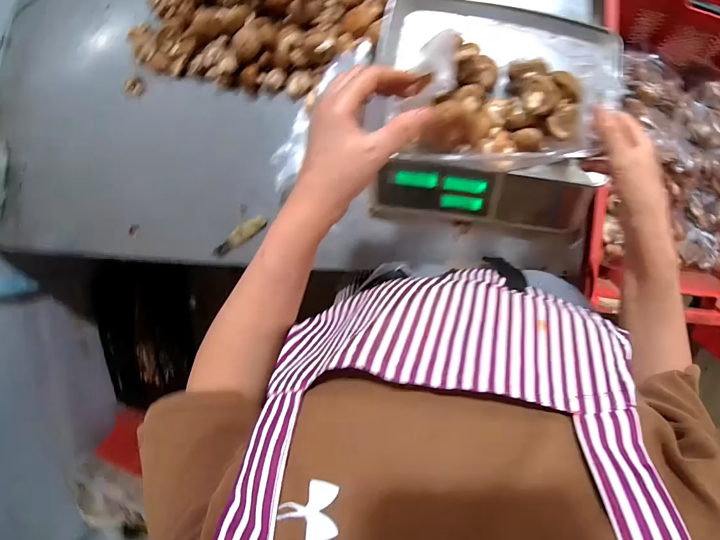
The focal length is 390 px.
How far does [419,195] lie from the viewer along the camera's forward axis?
1.847 ft

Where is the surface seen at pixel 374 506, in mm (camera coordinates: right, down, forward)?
(0, 124, 180)

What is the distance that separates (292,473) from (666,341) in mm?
354

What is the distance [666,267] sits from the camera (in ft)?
0.93

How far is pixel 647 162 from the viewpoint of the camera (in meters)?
0.27

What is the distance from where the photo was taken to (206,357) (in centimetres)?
35.1

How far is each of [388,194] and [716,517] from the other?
547 mm

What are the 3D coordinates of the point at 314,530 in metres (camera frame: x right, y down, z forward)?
(-0.034, 0.136, 0.175)

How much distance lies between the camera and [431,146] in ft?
1.35

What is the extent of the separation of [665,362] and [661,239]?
13.0 cm

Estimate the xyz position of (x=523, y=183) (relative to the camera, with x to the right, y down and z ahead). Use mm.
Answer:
(218, -118, 485)

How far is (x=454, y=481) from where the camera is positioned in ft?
0.60

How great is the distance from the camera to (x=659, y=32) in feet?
1.70

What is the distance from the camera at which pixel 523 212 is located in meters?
0.53

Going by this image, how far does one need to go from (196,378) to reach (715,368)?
83.99 inches

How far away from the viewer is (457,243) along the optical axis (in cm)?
61.1
